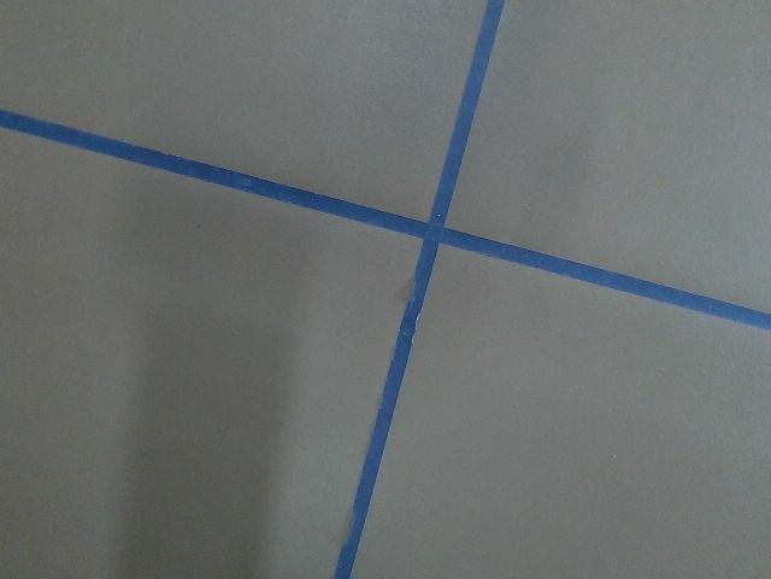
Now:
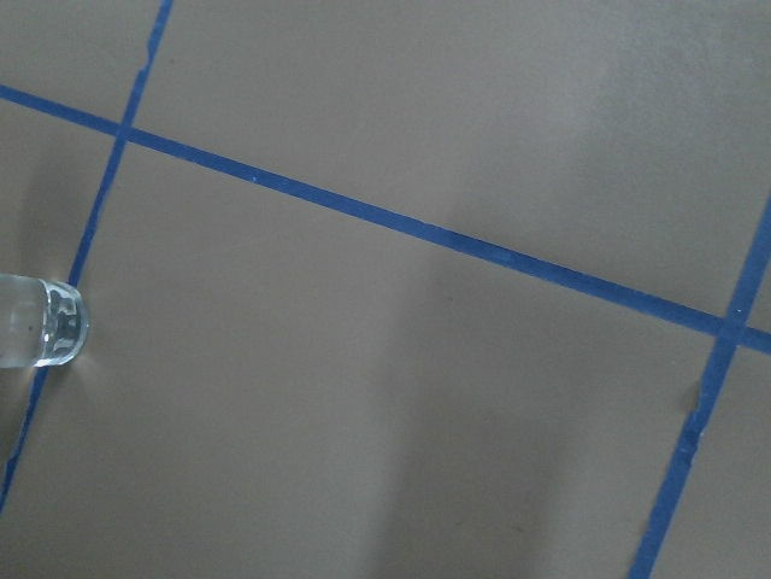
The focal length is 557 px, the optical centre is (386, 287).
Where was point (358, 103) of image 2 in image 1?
[79, 28]
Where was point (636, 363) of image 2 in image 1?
[364, 267]
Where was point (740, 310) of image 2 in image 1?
[439, 215]
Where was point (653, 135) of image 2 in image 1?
[364, 66]
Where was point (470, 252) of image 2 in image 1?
[211, 179]
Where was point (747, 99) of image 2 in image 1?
[435, 35]
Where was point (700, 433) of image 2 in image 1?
[416, 318]
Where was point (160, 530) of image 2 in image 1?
out of view
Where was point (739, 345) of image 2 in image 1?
[441, 243]
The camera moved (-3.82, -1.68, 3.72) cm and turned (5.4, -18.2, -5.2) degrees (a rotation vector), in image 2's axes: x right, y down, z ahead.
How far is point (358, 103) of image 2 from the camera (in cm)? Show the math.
Match in image 1: (79, 28)
Lens distortion: small
Corrected for the turn = (79, 28) rotated by (-5.4, 18.2, 5.2) degrees = (306, 97)
Parallax in x = 306 - 358 = -52 px
Pixels from centre = 306 - 386 = -80 px
Depth = (focal length * move right - pixels from centre * move ahead) / parallax = (557 * (-3.82) - (-80) * 3.72) / (-52) = (-2127.74 - (-297.6)) / (-52) = -1830.14 / (-52) = 35.2 cm
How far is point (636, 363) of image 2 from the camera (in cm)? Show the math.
Match in image 1: (364, 267)
Lens distortion: small
Corrected for the turn = (364, 267) rotated by (-5.4, 18.2, 5.2) degrees = (545, 327)
Parallax in x = 545 - 636 = -91 px
Pixels from centre = 545 - 386 = 159 px
Depth = (focal length * move right - pixels from centre * move ahead) / parallax = (557 * (-3.82) - 159 * 3.72) / (-91) = (-2127.74 - 591.48) / (-91) = -2719.22 / (-91) = 29.9 cm
